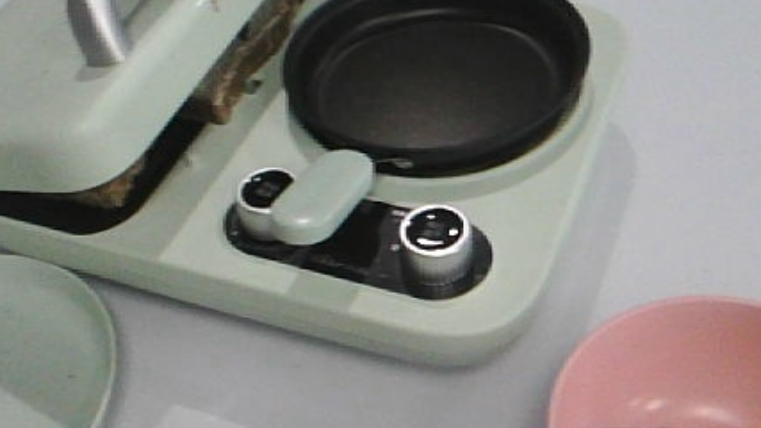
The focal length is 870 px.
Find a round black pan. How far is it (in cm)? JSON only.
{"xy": [430, 68], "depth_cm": 49.6}
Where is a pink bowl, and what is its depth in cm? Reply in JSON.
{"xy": [703, 370], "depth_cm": 37.4}
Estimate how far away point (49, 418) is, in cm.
43.3
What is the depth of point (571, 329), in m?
0.435
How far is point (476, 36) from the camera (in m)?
0.510
